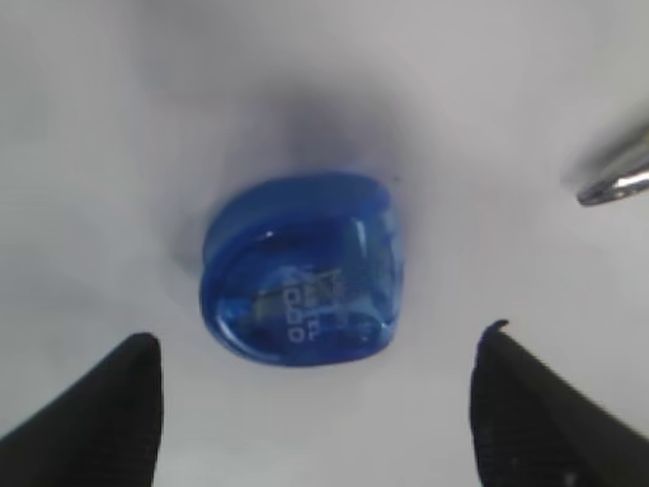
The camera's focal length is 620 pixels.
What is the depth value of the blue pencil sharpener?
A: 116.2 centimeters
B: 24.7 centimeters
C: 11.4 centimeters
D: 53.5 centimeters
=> C
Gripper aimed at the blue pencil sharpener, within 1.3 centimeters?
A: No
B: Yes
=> A
